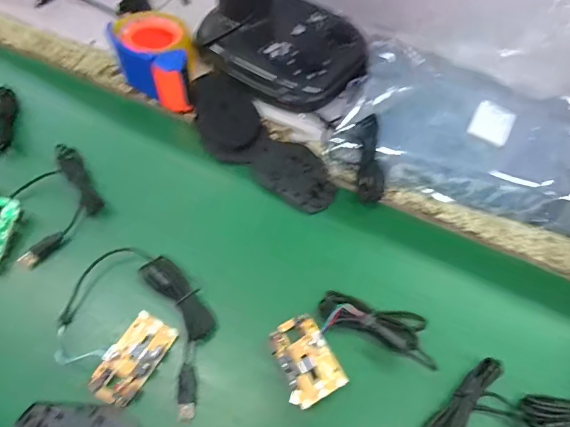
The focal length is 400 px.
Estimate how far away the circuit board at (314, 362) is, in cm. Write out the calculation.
Edges: (281, 324), (323, 398)
Actual span ≈ 7.8 cm
Span in the image = √((323 − 281)² + (398 − 324)²) = 85 px
Depth = focal length × actual span ÷ span in the image = 400 × 7.8 ÷ 85 = 36.7 cm
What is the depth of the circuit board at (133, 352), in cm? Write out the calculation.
Edges: (160, 319), (101, 400)
Actual span ≈ 9.2 cm
Span in the image = √((160 − 101)² + (400 − 319)²) = 100 px
Depth = focal length × actual span ÷ span in the image = 400 × 9.2 ÷ 100 = 36.8 cm
